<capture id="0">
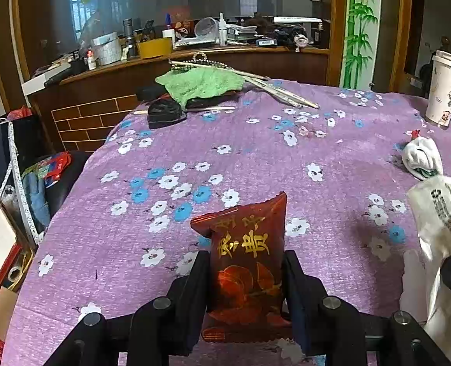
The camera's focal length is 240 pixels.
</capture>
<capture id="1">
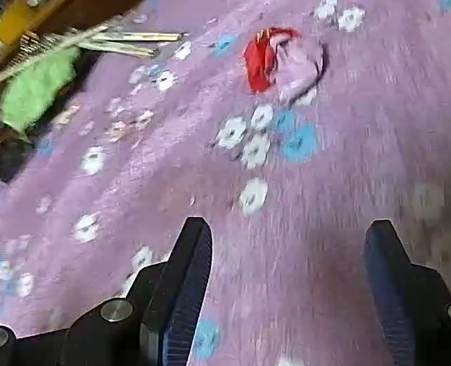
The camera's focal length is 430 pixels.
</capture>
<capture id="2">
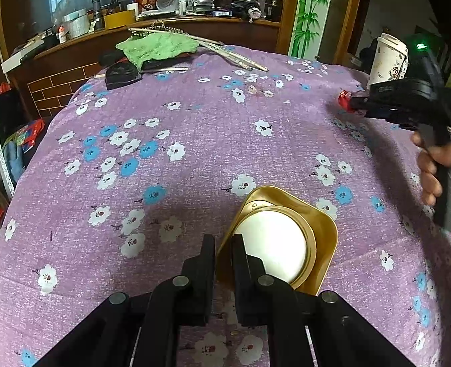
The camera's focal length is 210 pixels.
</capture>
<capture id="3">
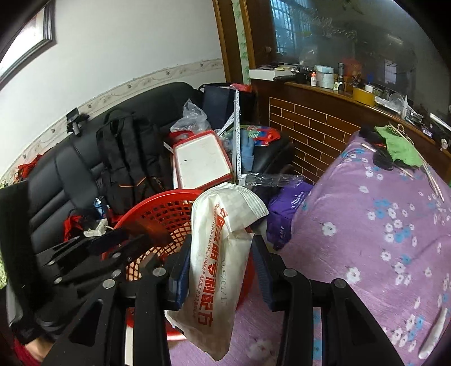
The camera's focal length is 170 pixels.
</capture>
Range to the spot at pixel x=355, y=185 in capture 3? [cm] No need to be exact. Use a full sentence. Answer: As far as I can tell, the spot at pixel x=355, y=185 in capture 3 is 26 cm from the camera.
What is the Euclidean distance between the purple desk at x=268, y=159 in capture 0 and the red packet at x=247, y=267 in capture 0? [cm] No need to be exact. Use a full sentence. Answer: The 3D distance between the purple desk at x=268, y=159 in capture 0 and the red packet at x=247, y=267 in capture 0 comes to 21 cm.
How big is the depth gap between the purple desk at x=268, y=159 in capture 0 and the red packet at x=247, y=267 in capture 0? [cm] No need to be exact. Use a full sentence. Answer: Behind the red packet at x=247, y=267 in capture 0, at a greater camera distance, sits the purple desk at x=268, y=159 in capture 0, by 20 cm.
